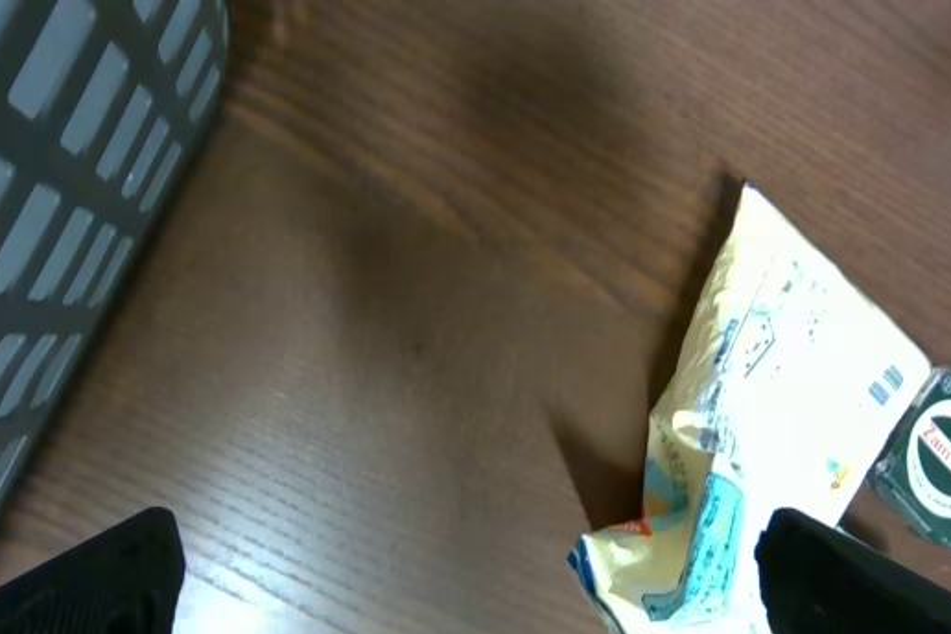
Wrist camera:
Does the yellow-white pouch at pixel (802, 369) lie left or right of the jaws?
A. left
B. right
B
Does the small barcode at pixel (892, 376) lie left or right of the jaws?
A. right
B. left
A
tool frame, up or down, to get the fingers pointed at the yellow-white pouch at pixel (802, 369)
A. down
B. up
A
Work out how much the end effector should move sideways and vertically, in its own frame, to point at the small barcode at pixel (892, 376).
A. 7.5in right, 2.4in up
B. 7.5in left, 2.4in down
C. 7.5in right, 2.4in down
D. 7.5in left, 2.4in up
C
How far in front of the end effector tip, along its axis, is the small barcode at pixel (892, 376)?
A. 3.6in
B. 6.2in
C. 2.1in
B
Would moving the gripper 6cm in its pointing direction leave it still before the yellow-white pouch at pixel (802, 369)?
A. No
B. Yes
B
